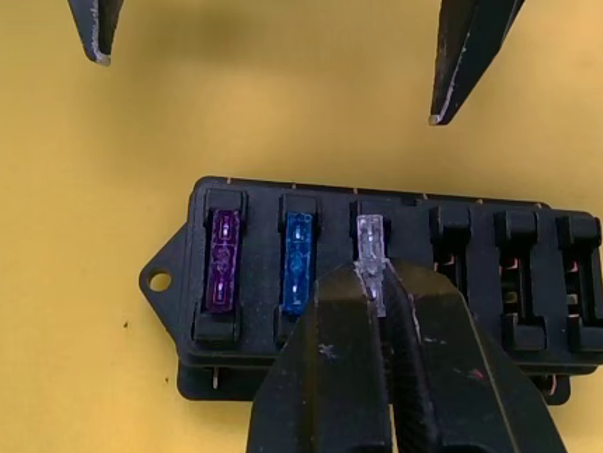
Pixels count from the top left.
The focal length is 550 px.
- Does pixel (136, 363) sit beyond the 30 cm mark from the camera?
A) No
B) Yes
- A
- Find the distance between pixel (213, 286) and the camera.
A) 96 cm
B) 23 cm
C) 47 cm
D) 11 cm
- D
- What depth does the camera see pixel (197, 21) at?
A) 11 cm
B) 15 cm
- B
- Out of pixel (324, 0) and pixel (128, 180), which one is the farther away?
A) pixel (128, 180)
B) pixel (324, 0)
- B
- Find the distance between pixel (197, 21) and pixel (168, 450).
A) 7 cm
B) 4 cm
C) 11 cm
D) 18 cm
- C
